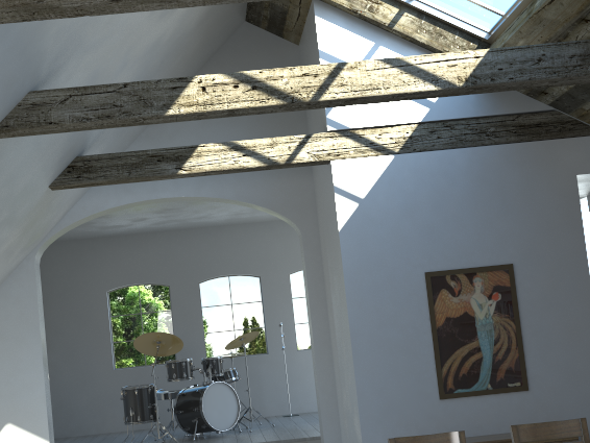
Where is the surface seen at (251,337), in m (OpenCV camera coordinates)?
(-0.58, 1.54, 12.23)

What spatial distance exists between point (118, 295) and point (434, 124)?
7386mm

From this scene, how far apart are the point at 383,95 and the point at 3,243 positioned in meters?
3.62

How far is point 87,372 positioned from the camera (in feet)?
44.6

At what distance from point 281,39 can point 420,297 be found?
3073mm

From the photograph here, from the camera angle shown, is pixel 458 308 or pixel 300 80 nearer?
pixel 300 80

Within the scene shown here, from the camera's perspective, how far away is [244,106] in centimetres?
574

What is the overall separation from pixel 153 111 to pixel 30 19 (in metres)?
1.86

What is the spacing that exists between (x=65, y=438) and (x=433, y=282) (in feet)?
25.3

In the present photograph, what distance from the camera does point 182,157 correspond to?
767 cm

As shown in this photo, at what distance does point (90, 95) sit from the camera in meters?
5.66

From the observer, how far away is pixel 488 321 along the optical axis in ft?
25.2

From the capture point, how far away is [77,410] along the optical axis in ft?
44.3

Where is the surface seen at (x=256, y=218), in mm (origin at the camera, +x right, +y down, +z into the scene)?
(-566, -44, 13652)

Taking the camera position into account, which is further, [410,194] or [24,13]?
[410,194]

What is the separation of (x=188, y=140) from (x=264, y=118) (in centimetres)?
77

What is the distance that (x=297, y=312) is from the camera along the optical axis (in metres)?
14.1

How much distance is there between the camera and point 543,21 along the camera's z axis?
261 inches

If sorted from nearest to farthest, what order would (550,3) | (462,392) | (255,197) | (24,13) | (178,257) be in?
(24,13), (550,3), (462,392), (255,197), (178,257)

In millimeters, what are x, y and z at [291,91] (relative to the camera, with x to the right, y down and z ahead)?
(-26, -804, 5780)

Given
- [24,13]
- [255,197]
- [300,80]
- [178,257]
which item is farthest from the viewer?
[178,257]

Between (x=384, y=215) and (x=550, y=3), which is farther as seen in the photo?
(x=384, y=215)

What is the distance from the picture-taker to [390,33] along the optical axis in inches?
313
